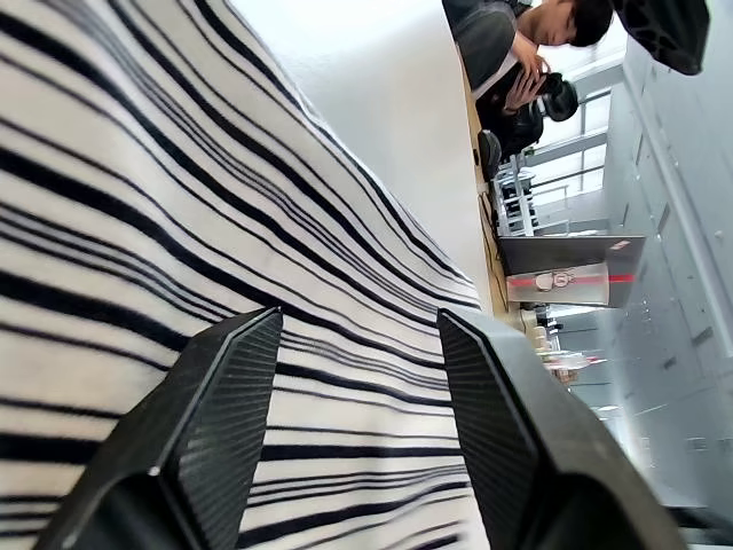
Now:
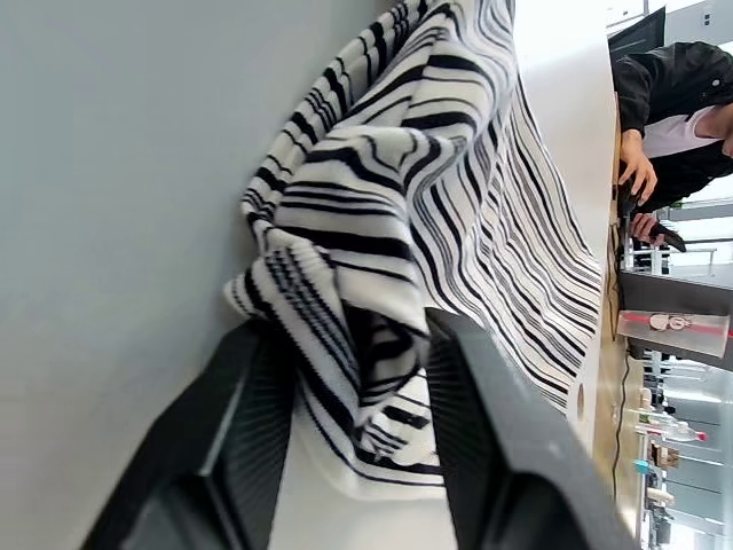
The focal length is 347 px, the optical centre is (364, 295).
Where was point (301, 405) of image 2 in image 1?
moved
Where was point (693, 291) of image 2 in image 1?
[568, 245]
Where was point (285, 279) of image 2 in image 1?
moved
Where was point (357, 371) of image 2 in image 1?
moved
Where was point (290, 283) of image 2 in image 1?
moved
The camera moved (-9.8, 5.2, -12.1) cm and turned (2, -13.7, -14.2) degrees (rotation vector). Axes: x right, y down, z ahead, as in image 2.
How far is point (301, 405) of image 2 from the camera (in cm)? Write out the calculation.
Same point in image 1: it moved, so can't triangulate
Estimated depth ≈ 8.5 cm
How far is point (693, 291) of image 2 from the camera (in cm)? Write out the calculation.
Same point in image 1: (568, 245)
Lens distortion: small
Without the rotation = (568, 245) rotated by (-2, 13.7, 14.2) degrees = (706, 322)
Parallax in y = 322 - 291 = 31 px
Pixels from centre = 322 - 295 = 27 px
Depth = (focal length × move down - pixels from centre × move ahead) / parallax = (347 × 5.2 - 27 × (-12.1)) / 31 = (1804.4 - (-326.7)) / 31 = 2131.1 / 31 = 68.7 cm
